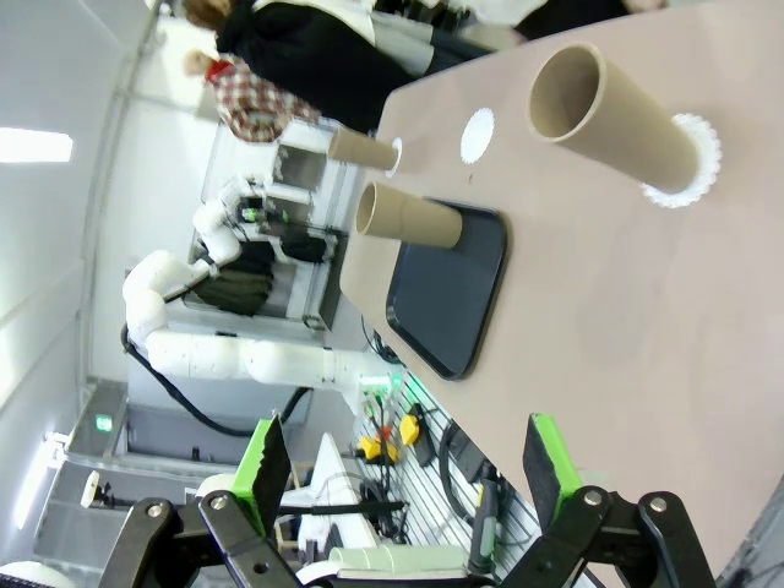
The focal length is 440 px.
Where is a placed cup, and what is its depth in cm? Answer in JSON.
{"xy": [390, 213], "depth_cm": 64.1}
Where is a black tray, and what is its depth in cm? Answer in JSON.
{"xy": [442, 288], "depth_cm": 73.5}
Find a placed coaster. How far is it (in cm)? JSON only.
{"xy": [478, 134], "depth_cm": 69.9}
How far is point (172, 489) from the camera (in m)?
3.28
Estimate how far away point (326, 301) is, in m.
4.62
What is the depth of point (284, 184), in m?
4.23
